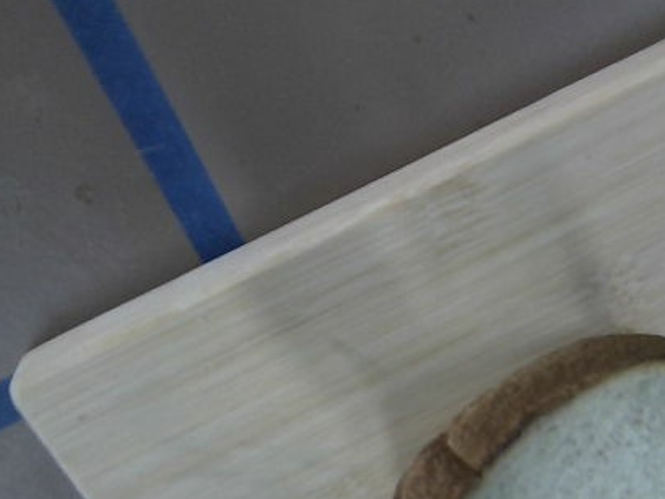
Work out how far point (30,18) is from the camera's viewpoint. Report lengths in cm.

14.4

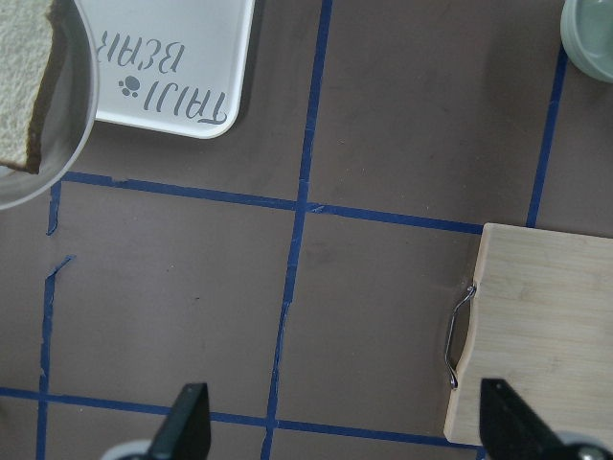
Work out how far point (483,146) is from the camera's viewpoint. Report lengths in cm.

44.5

